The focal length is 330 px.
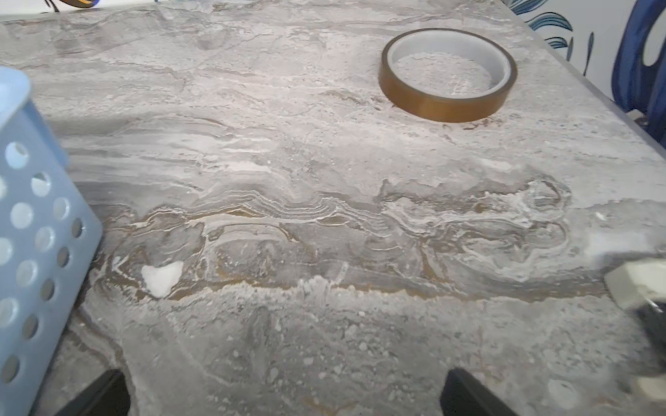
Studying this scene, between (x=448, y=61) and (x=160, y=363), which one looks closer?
(x=160, y=363)

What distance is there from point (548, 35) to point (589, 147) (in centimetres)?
20.1

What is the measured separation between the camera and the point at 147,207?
18.0cm

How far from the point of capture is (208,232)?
0.571 ft

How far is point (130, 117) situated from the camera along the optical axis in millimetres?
226

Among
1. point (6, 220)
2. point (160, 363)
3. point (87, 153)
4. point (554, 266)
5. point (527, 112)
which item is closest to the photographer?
point (6, 220)

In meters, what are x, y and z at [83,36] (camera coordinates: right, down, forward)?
(-0.248, -0.159, 0.293)

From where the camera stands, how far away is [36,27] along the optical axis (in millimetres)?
299

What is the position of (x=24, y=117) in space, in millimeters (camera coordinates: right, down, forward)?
(-117, -32, 109)

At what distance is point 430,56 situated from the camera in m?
0.30

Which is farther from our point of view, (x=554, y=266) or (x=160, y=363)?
(x=554, y=266)

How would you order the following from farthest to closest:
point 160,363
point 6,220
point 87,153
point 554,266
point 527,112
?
1. point 527,112
2. point 87,153
3. point 554,266
4. point 160,363
5. point 6,220

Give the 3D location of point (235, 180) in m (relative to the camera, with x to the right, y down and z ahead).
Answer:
(-0.062, -0.016, 0.198)

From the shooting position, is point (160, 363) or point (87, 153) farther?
point (87, 153)

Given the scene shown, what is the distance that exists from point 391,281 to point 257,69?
0.661 ft

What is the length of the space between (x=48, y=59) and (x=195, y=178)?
220 mm

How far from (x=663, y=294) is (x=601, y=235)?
41 millimetres

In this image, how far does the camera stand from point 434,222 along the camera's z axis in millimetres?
192

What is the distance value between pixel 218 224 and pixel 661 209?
0.805ft

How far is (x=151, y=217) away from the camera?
17.6 centimetres

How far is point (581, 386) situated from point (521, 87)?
206mm

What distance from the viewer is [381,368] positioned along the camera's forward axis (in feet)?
0.47

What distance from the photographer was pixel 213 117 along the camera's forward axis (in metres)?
0.23
